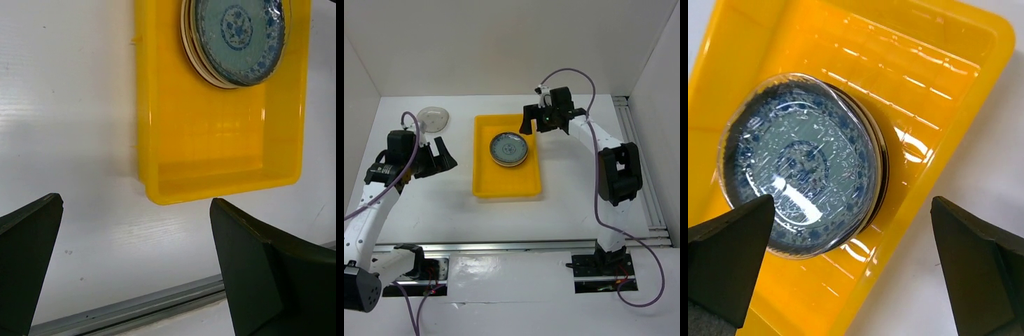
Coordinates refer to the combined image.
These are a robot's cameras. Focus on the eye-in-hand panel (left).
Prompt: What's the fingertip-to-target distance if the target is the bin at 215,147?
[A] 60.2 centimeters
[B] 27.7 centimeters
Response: B

